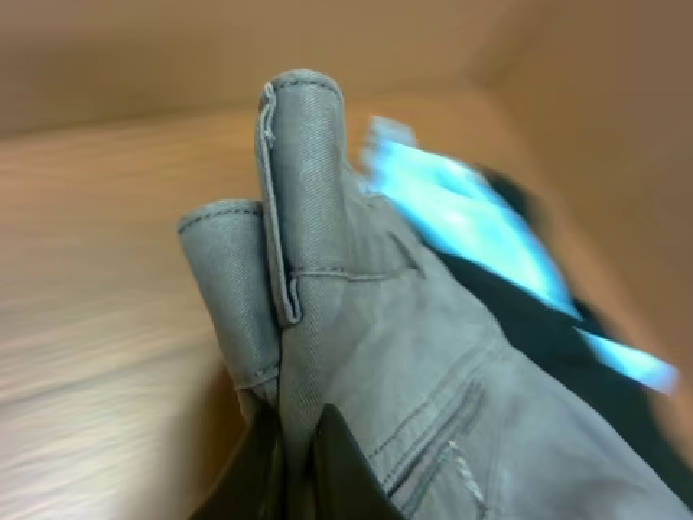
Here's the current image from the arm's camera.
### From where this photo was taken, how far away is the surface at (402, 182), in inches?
14.3

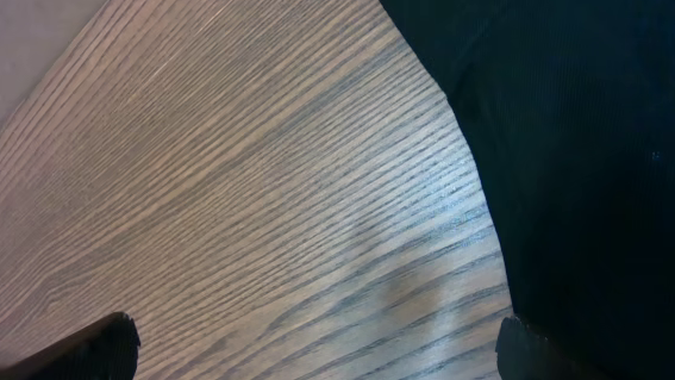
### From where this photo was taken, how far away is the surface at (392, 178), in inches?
7.1

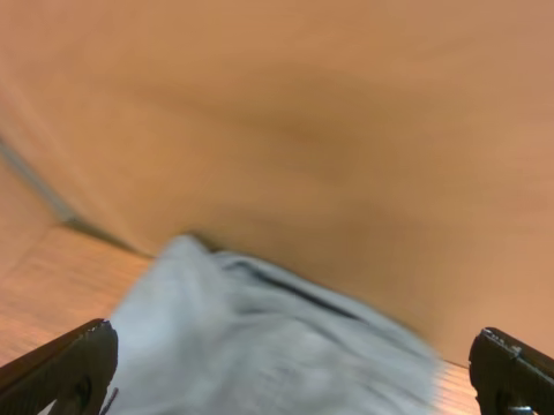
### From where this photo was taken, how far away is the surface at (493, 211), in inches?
6.9

